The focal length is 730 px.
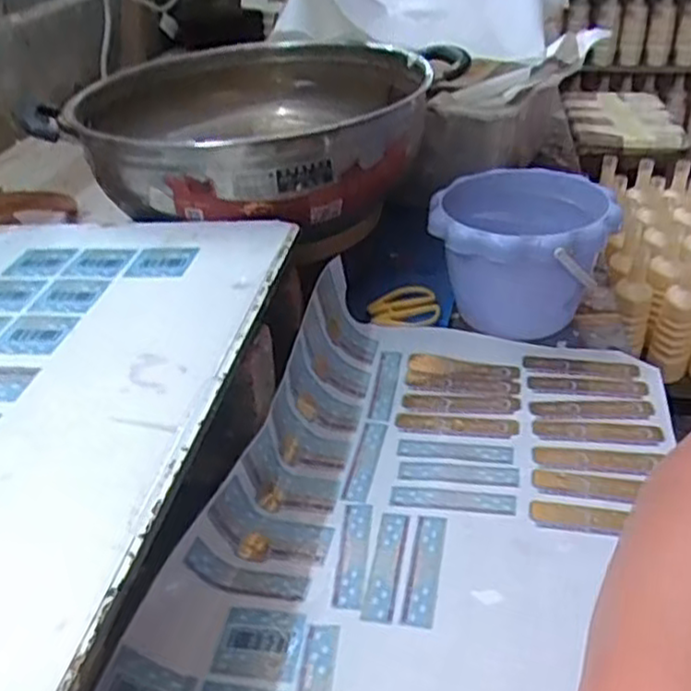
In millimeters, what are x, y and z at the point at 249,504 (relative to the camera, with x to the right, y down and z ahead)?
(-64, 106, 487)

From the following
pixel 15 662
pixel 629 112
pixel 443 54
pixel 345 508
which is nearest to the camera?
pixel 15 662

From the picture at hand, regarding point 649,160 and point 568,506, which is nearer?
point 568,506

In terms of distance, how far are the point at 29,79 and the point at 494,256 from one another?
3.219 ft

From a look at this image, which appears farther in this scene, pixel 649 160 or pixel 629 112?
pixel 629 112

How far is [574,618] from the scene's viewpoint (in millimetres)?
412

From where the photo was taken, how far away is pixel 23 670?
0.904 feet

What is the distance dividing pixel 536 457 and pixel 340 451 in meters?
0.143

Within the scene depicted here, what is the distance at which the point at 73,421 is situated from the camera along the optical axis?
392 millimetres

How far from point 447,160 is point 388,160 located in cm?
30.7

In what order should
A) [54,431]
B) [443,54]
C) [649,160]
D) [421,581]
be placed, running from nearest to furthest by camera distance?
[54,431]
[421,581]
[443,54]
[649,160]

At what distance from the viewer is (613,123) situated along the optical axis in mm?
2376

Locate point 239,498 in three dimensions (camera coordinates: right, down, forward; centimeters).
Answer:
(-7.0, 10.0, 48.0)

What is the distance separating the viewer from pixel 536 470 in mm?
512

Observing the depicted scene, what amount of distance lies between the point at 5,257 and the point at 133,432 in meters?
0.267

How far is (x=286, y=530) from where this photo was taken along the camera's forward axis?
486 mm

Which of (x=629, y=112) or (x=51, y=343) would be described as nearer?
(x=51, y=343)

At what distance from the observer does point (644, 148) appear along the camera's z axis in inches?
82.84

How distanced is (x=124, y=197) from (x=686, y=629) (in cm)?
54.8

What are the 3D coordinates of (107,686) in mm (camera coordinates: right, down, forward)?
(-125, 179, 383)

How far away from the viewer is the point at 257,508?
0.493 m

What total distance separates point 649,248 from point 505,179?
0.988m

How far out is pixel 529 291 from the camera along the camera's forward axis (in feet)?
2.021
